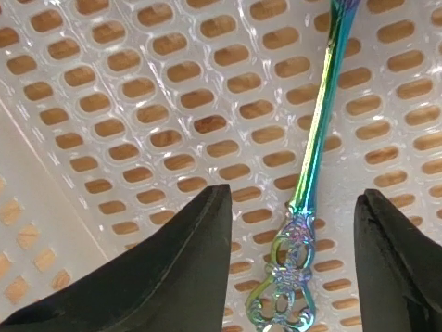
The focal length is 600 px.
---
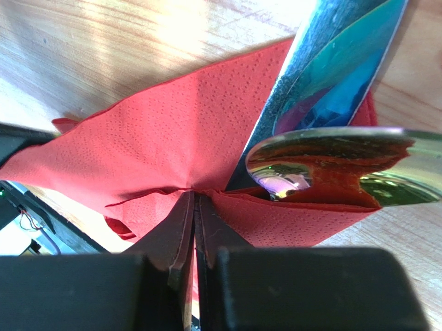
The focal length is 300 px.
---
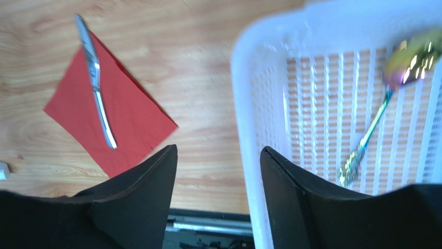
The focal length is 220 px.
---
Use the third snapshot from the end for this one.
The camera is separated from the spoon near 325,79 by 0.17 m.
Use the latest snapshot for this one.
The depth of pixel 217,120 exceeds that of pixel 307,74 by 0.06 m.
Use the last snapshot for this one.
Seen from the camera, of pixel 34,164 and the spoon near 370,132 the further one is pixel 34,164.
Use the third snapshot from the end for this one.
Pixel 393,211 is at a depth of 0.12 m.
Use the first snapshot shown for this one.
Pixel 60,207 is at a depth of 0.22 m.
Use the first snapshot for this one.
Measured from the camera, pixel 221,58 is 0.18 m away.
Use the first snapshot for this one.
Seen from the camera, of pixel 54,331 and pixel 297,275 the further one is pixel 297,275.
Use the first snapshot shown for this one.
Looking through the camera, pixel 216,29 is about 0.18 m away.
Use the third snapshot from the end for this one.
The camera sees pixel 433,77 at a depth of 0.17 m.
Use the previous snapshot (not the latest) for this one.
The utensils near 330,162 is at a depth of 0.09 m.
